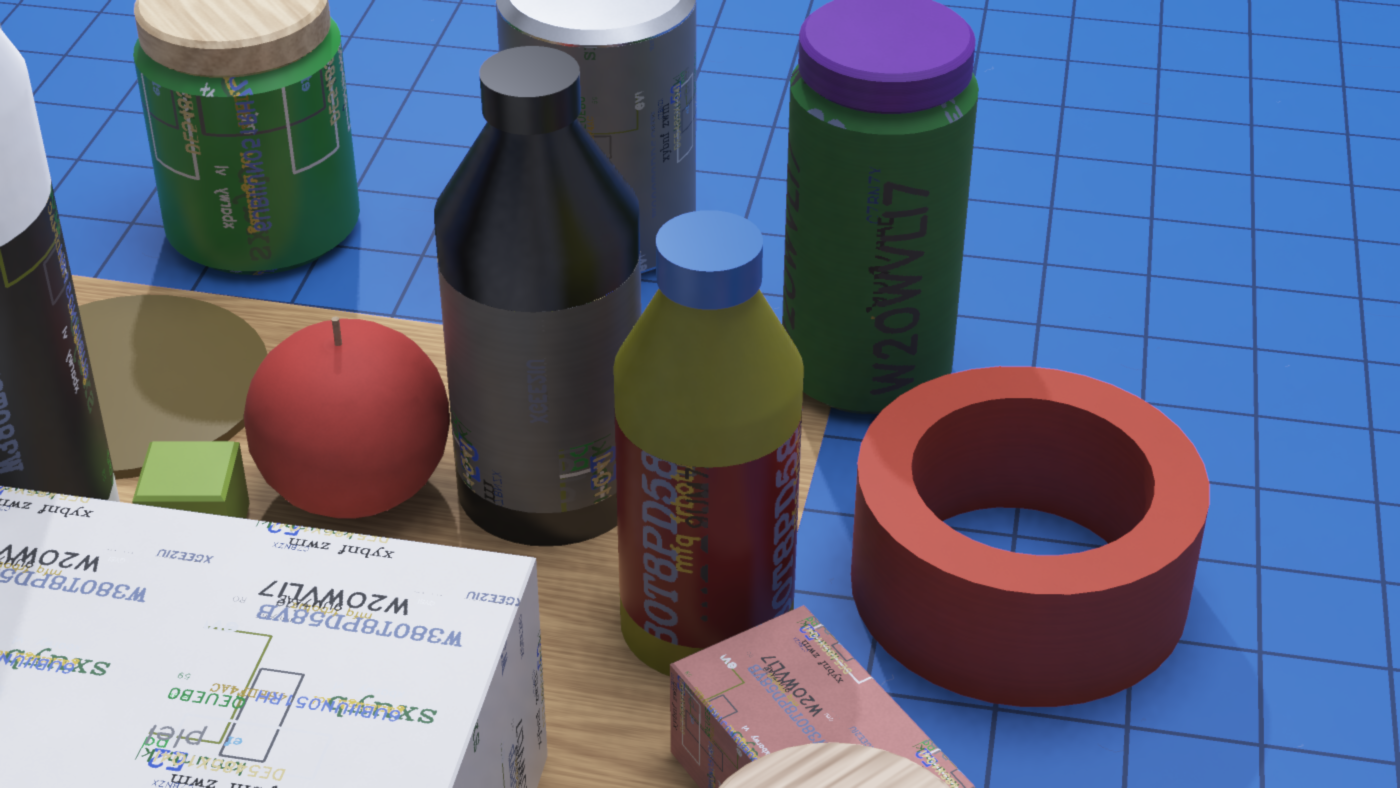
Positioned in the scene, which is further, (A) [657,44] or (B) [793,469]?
(A) [657,44]

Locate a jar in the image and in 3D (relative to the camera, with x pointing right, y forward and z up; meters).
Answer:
(877, 197), at (0.058, 0.726, 0.065)

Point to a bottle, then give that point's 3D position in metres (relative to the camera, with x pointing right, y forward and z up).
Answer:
[706,447], at (0.002, 0.627, -0.015)

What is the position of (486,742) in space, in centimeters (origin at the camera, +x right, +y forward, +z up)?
(-5.6, 57.8, -9.1)

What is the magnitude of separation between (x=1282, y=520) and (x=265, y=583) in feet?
1.141

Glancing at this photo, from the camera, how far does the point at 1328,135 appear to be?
3.082 feet

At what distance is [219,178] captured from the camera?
82.3cm

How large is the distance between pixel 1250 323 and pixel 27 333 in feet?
1.475

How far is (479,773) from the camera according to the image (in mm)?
575

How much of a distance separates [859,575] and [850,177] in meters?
0.130

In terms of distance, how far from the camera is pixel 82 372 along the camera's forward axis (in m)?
0.663

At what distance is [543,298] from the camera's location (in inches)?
26.46

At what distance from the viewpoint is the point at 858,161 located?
0.719 meters

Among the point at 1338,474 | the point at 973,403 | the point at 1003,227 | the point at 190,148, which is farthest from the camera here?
the point at 1003,227

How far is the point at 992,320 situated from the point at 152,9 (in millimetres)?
333

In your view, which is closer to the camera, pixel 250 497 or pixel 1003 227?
pixel 250 497

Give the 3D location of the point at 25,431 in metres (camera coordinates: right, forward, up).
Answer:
(-0.197, 0.645, -0.011)

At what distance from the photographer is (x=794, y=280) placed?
0.768 meters

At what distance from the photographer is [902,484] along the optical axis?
688 mm
